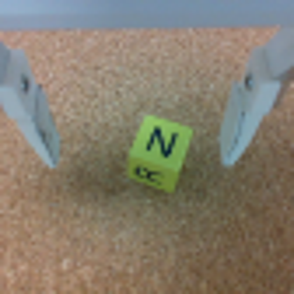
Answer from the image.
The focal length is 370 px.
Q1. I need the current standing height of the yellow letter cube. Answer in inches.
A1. 1.2

